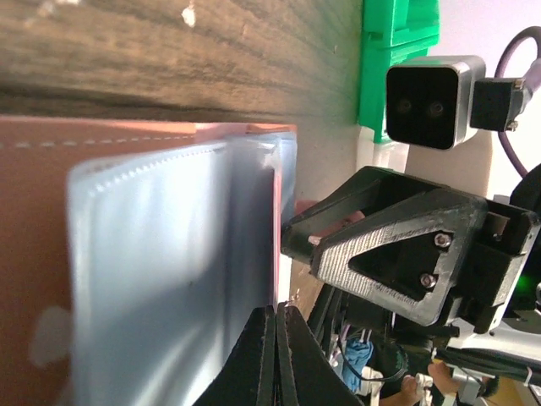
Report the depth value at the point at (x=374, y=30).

0.351 meters

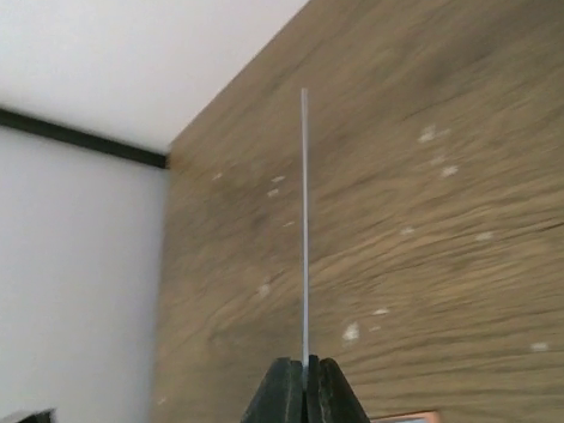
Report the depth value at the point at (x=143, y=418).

0.829 meters

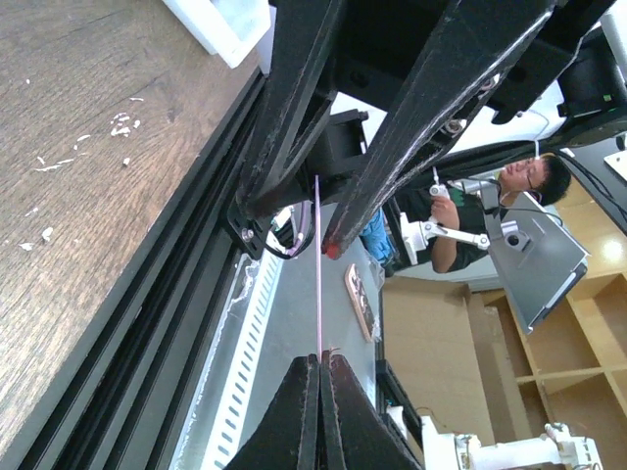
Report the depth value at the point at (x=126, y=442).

0.234 meters

